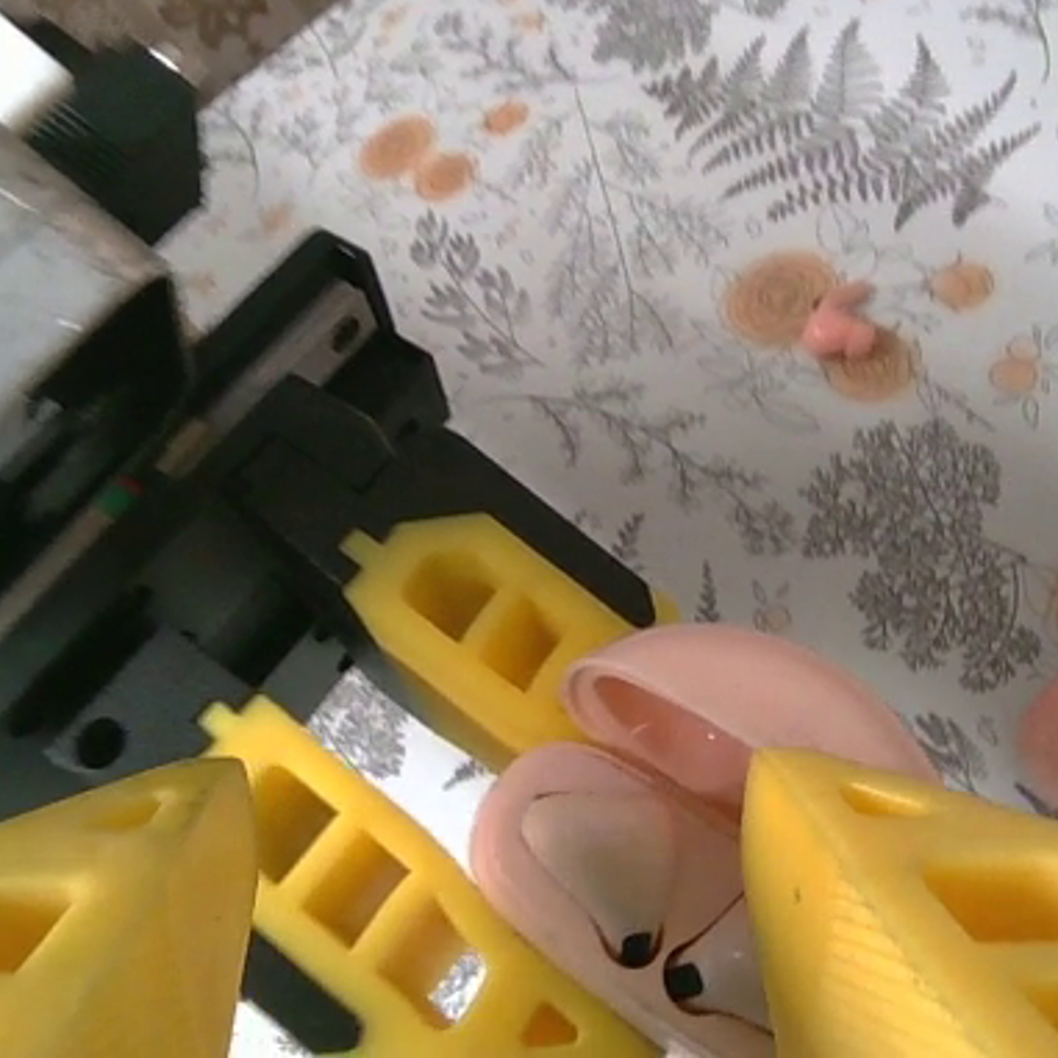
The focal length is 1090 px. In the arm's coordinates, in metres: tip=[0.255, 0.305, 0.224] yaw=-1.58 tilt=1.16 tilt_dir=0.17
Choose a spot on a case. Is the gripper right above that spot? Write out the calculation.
Case: at (531, 828)
Spot straight below the gripper: (602, 885)
Error right in the picture ≈ -0.006 m
Error up in the picture ≈ 0.006 m
Picture right, in the arm's axes = (cos(yaw), sin(yaw)) = (cos(-1.58), sin(-1.58)) = (-0.009, -1.000)
Picture up, in the arm's axes = (-sin(yaw), cos(yaw)) = (1.000, -0.009)
Move = error right · picture right + error up · picture up = -0.006 · (-0.009, -1.000) + 0.006 · (1.000, -0.009) = (0.006, 0.006) m
Goal = tip + move = (0.255, 0.305) + (0.006, 0.006) = (0.261, 0.311) m
Length of the move = √(0.006² + 0.006²) = 0.008 m
Lined up (within 0.02 m)? 0.008 < 0.02, so yes
